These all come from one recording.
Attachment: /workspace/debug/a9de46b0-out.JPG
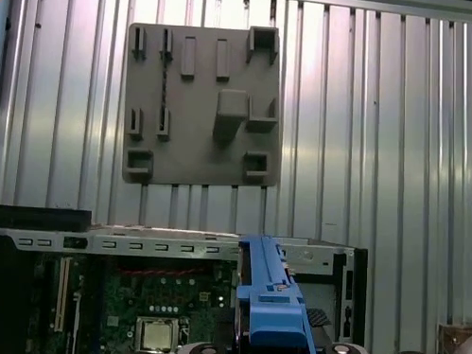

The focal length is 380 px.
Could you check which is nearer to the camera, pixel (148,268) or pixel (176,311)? pixel (148,268)
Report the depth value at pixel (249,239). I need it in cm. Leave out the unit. 22.9
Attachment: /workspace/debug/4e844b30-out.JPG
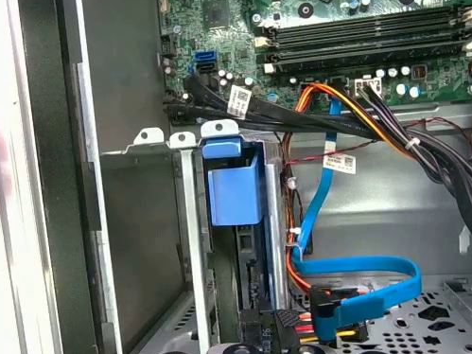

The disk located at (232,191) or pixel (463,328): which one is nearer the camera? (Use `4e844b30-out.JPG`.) disk located at (232,191)
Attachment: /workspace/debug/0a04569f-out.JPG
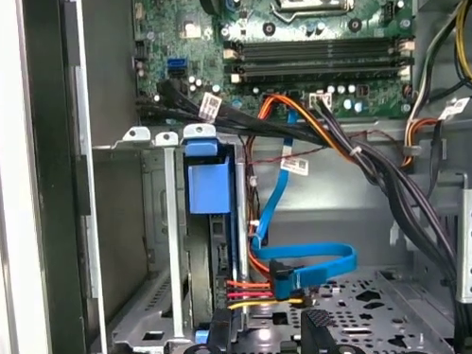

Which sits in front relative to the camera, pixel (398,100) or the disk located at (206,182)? disk located at (206,182)
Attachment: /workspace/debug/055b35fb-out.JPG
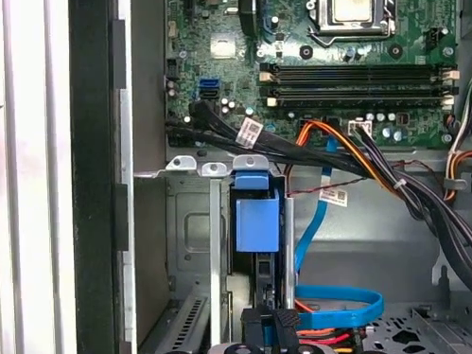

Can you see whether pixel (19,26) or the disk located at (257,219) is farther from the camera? pixel (19,26)
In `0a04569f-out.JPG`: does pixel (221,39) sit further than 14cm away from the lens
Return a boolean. true
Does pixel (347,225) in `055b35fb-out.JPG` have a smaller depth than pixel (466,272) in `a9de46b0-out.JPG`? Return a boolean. true
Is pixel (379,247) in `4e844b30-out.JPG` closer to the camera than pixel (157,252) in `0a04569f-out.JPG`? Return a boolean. true
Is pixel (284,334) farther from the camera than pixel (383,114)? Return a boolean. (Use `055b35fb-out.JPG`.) false
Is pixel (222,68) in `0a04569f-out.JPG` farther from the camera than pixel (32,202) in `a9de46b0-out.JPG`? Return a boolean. false
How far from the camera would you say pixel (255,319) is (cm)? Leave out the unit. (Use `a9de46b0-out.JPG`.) 12.5
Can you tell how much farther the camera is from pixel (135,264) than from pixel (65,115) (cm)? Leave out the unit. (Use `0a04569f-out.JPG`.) 12.9
